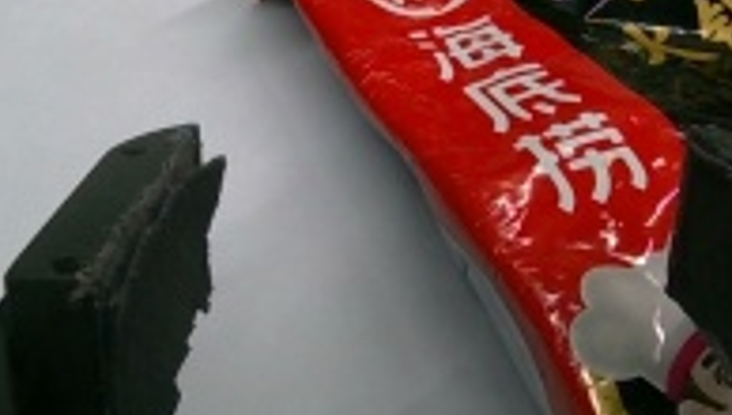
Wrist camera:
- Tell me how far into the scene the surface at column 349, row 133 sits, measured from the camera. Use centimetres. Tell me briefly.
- About 18.2 cm from the camera.
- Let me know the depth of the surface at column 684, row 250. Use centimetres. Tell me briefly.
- I'd estimate 10.2 cm.
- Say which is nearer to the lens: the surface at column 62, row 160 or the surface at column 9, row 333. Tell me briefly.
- The surface at column 9, row 333, I think.
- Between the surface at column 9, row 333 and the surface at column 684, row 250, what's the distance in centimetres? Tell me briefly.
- About 7.6 cm, straight-line.
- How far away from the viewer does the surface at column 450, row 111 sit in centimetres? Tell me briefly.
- It's roughly 14.6 cm from the lens.
